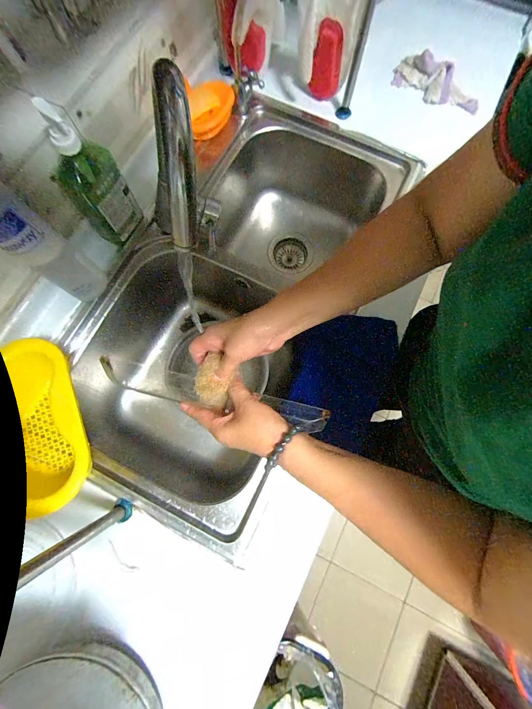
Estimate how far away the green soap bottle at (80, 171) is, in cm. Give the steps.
Edges: (31, 99), (137, 227)
True span ≈ 24.3 cm
Span in pixels = √((137 - 31)² + (227 - 99)²) = 166 px
Focal length ≈ 290 px
Distance = focal length × true span / span in pixels = 290 × 24.3 / 166 = 42.5 cm
